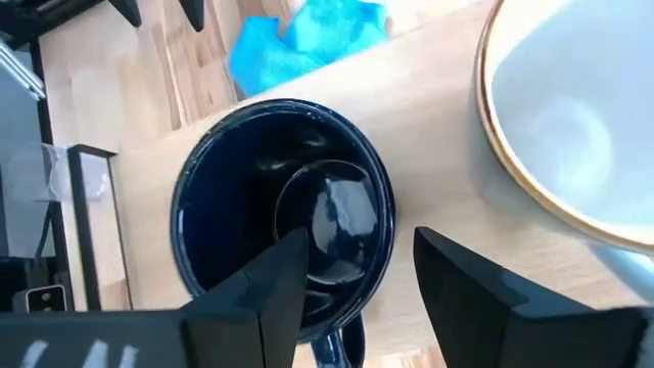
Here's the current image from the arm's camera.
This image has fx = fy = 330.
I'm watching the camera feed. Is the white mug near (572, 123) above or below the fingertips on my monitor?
above
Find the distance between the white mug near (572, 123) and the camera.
19.3cm
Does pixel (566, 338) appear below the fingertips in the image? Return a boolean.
true
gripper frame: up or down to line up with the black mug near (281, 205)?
down
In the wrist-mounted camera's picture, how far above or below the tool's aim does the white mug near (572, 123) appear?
up 2.2cm
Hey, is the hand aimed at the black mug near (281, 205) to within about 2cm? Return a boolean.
false
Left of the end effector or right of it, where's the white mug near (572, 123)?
right
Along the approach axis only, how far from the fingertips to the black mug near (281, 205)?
8.6cm
